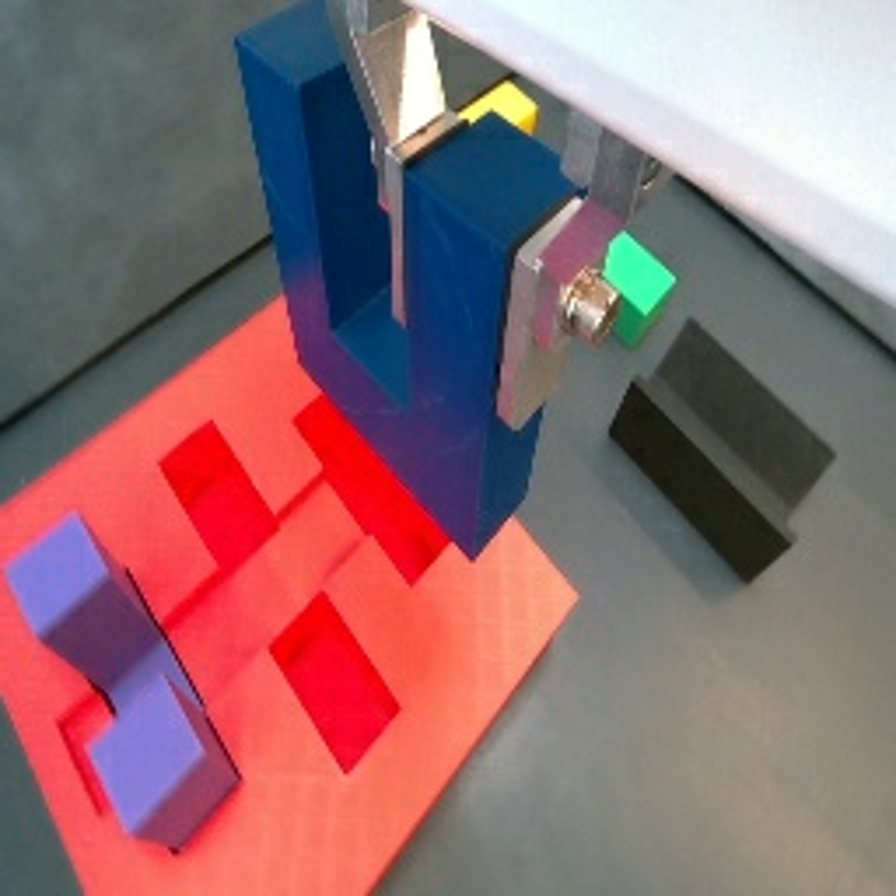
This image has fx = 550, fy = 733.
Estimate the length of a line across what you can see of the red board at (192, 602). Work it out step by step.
Real size ≈ 23.4 cm
Opposite edges: (54, 473), (421, 818)
Size in the image = √((421 - 54)² + (818 - 473)²) = 504 px
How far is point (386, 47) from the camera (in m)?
0.126
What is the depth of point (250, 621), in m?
0.280
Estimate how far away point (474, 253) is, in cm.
12.7
